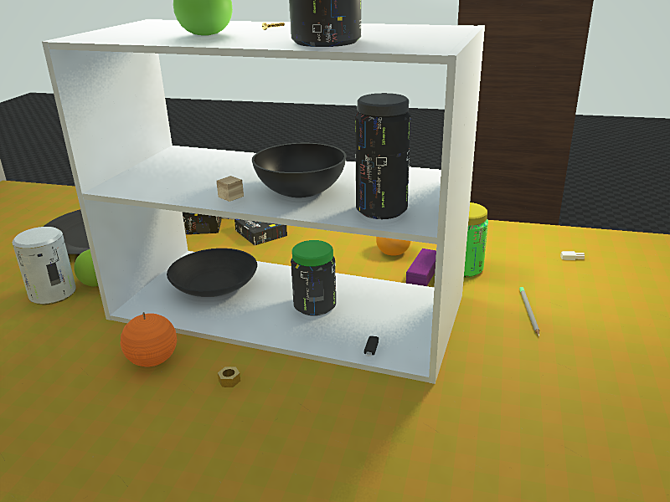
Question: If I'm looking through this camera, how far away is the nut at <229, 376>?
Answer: 80.1 centimetres

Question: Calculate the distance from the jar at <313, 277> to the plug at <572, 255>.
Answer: 49.1 centimetres

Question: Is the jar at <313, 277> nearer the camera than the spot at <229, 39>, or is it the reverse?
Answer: the spot at <229, 39>

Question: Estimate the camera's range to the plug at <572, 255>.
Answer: 108.5 centimetres

